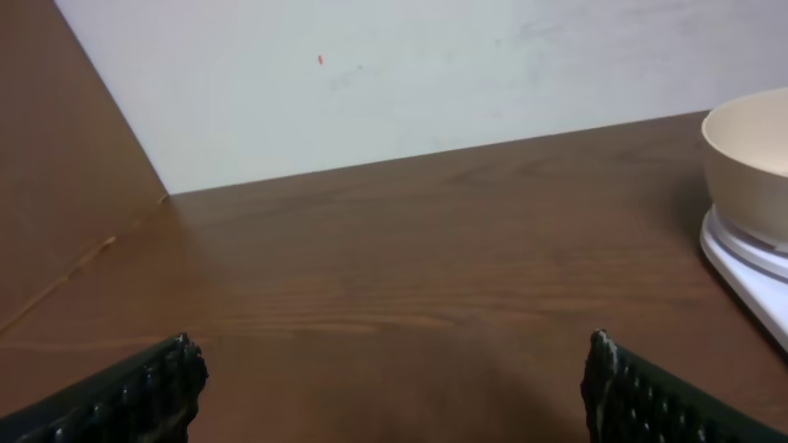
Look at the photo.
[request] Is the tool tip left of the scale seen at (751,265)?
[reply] yes
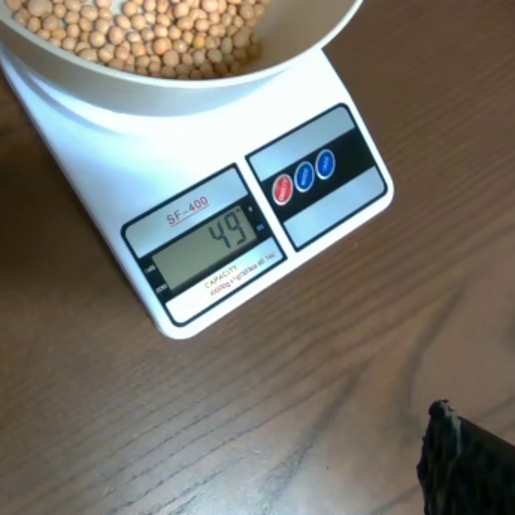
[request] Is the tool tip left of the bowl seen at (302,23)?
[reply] yes
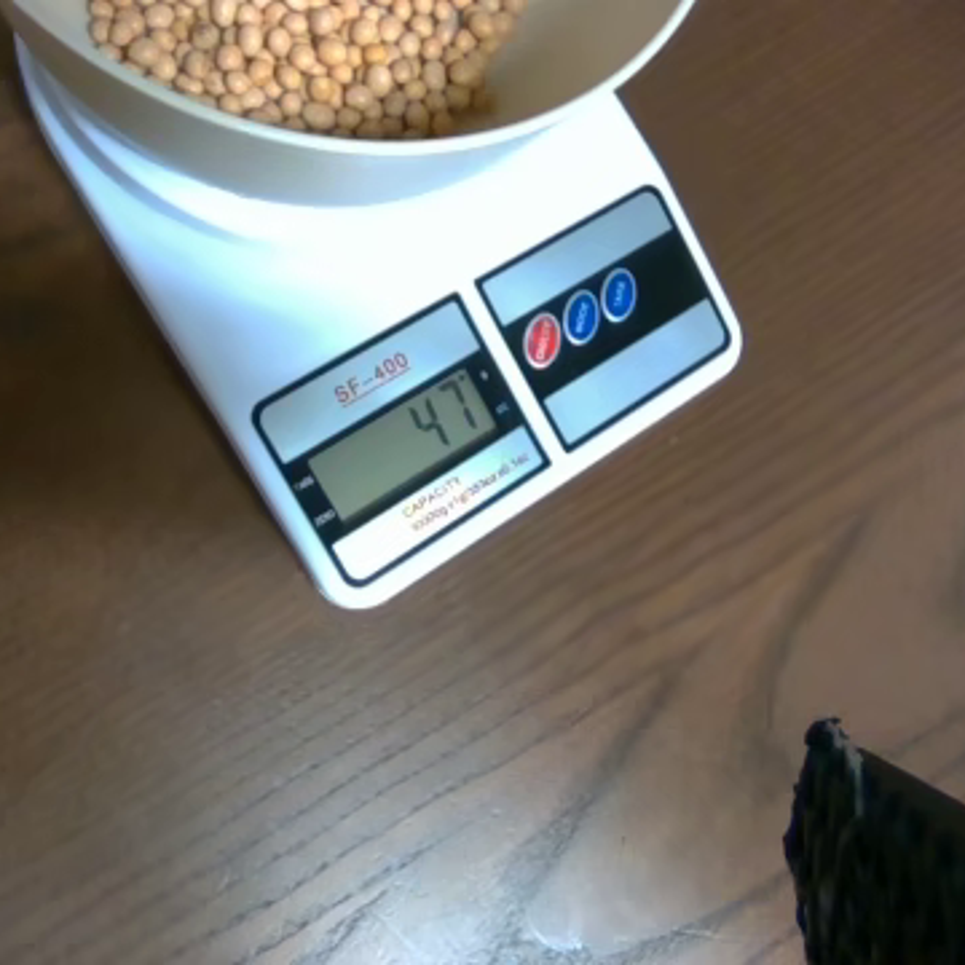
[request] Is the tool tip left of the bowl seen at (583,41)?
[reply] yes
